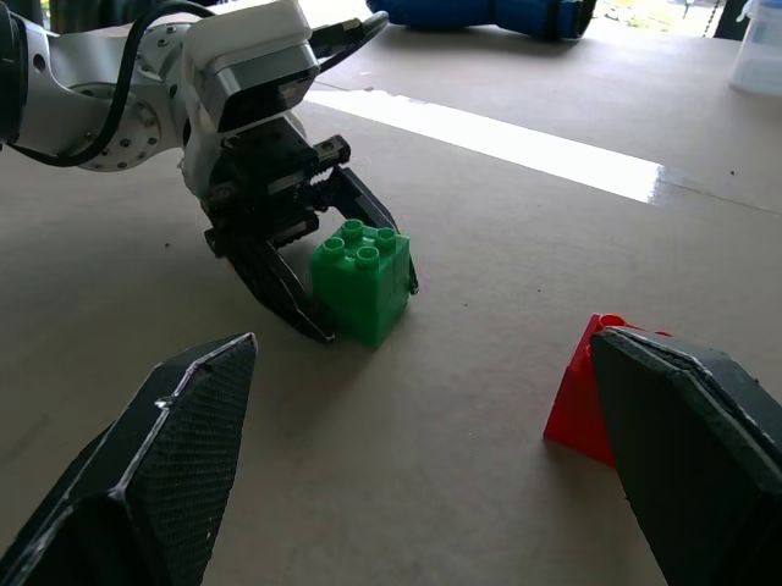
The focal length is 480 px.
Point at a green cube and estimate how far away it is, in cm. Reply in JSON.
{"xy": [359, 271], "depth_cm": 18.8}
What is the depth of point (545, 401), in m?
0.184
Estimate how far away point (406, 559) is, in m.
0.143
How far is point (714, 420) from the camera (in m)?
0.063
